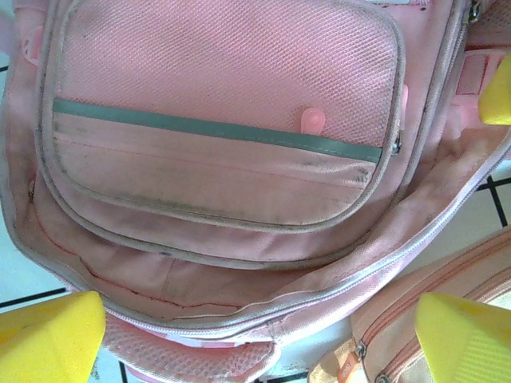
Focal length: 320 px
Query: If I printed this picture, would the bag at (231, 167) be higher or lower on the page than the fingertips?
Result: In the picture, the bag at (231, 167) appears higher than the fingertips.
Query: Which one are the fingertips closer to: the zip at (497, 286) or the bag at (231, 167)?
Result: Of the zip at (497, 286) and the bag at (231, 167), the manipulator's fingertips sit nearer to the bag.
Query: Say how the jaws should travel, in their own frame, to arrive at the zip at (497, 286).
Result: The hand-frame displacement from the fingertips to the zip at (497, 286) is 12.6 cm to the right, 4.4 cm down and 5.7 cm forward.
